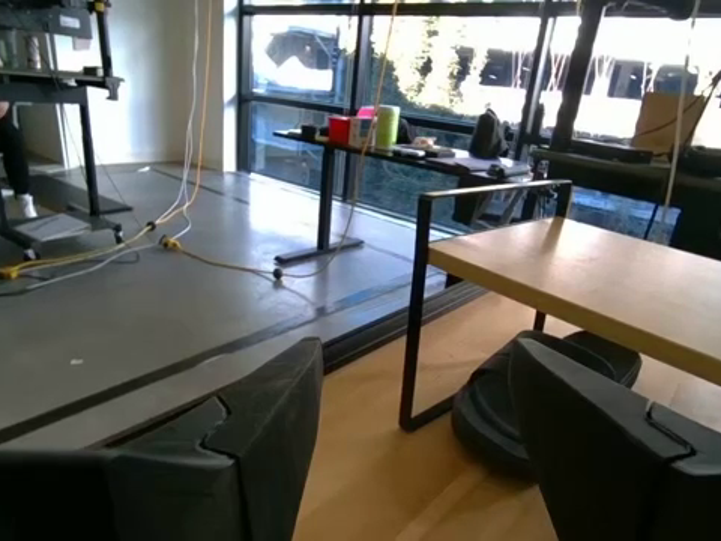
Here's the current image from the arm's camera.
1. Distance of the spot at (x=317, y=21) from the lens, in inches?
About 168.9 in.
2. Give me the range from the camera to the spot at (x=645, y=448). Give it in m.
Roughly 0.060 m from the viewpoint.
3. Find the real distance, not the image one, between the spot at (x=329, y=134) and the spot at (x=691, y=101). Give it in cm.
Estimated: 184.0 cm.
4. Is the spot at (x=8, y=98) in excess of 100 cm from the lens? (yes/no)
yes
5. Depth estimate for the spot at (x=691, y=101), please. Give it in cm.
Its depth is about 104.3 cm.
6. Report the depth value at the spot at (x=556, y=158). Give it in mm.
1114 mm, roughly.
